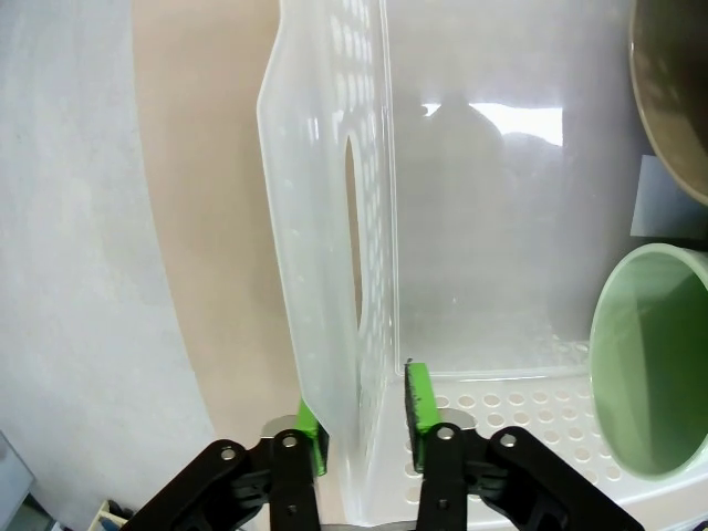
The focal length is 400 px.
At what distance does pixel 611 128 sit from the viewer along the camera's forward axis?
0.124 metres

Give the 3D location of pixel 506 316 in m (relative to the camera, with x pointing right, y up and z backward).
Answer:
(0.067, -0.020, -0.166)

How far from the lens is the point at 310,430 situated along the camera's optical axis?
0.105 m

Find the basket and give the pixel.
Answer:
[333, 221]

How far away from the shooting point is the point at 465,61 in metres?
0.122

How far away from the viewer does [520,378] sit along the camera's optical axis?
0.603 ft

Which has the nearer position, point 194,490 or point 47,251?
point 194,490

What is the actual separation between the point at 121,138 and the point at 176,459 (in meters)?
1.482

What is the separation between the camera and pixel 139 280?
119.3cm

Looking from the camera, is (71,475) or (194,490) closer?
(194,490)

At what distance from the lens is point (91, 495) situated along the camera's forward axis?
2.149 meters

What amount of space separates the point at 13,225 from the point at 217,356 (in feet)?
5.267

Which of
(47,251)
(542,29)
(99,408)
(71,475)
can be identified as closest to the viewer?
(542,29)

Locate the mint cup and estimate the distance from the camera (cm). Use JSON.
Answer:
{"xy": [653, 354], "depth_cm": 15.3}

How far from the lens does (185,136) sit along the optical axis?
0.143m

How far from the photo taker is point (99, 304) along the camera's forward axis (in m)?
1.266

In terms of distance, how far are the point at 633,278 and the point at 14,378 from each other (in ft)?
8.519

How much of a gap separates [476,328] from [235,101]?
0.136 m

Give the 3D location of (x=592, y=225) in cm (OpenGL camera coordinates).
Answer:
(9.7, 1.9, -14.3)
